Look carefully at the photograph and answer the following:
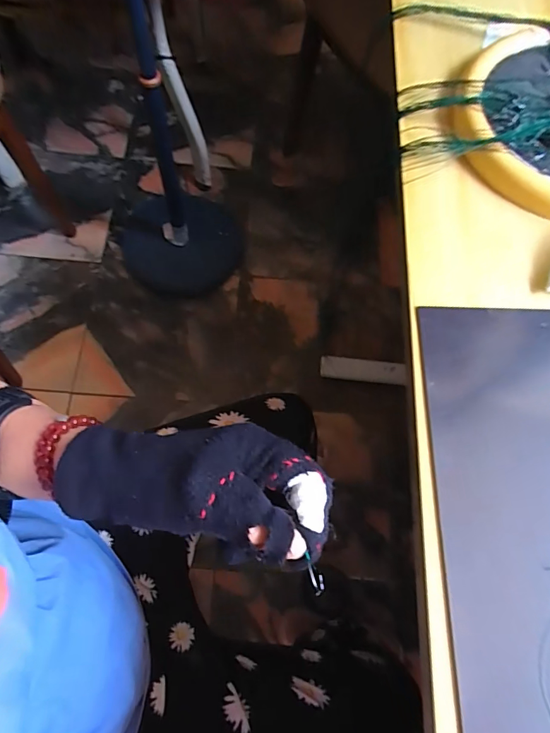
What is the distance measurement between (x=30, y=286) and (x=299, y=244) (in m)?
0.78

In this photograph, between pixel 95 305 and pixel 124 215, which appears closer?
pixel 95 305

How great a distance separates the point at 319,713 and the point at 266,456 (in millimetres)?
361

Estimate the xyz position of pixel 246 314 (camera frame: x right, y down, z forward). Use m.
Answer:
(-0.081, -0.122, 1.193)

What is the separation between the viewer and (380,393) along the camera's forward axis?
1.11 meters

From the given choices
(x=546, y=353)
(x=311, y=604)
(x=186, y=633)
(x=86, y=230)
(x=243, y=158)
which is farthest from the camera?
(x=243, y=158)

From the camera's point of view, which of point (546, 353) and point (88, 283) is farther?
point (88, 283)

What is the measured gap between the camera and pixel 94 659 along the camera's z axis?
32.2 centimetres

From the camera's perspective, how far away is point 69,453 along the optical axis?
24.3cm

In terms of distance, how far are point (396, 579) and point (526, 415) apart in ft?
2.73

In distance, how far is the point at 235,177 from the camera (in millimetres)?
1435

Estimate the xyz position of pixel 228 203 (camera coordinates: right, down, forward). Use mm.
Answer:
(-145, -467, 1398)

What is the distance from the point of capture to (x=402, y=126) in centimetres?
35.7

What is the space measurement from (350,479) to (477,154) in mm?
852

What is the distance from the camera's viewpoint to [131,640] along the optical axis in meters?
0.36

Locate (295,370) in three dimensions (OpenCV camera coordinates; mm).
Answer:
(48, 26, 1146)

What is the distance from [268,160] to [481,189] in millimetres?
1268

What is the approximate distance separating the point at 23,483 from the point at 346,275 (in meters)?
1.18

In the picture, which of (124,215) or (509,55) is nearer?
(509,55)

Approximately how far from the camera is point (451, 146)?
1.097 feet

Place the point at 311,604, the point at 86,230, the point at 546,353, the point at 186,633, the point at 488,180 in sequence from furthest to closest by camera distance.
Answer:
the point at 86,230, the point at 311,604, the point at 186,633, the point at 488,180, the point at 546,353

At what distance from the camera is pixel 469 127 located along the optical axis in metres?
0.34

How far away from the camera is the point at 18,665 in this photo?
25.7 centimetres
